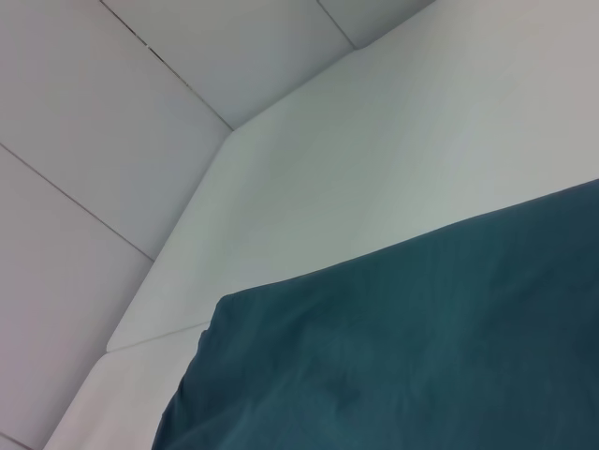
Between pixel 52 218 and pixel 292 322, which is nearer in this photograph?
pixel 292 322

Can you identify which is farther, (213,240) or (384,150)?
(213,240)

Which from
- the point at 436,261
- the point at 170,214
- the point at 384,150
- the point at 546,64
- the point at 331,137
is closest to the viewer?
the point at 436,261

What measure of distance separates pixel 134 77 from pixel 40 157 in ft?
0.892

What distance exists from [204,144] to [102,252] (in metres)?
0.345

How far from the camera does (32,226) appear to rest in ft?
3.211

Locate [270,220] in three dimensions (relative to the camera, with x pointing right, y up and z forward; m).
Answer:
(-0.051, 0.010, 0.823)

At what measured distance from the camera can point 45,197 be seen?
39.51 inches

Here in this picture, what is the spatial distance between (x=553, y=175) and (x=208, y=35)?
860mm

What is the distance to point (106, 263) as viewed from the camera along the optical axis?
1.049 m

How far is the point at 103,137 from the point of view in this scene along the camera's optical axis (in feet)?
3.614

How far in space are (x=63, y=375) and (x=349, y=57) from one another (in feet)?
2.457

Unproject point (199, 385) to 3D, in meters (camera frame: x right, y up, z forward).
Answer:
(-0.113, -0.170, 0.613)

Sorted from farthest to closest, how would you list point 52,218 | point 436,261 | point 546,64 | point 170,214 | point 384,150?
point 170,214 → point 52,218 → point 384,150 → point 546,64 → point 436,261

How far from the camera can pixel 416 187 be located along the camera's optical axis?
59.8 cm

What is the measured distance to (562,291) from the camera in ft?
1.237

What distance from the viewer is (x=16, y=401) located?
89.6 cm

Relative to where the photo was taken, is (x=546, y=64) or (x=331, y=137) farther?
(x=331, y=137)

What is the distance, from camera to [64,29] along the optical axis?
1093mm

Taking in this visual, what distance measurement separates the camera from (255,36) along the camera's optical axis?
3.651ft

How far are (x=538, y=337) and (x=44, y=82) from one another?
0.983 m

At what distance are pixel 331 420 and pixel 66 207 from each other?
2.456 feet

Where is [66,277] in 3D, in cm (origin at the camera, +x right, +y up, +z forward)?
(-41.4, -8.6, 99.5)
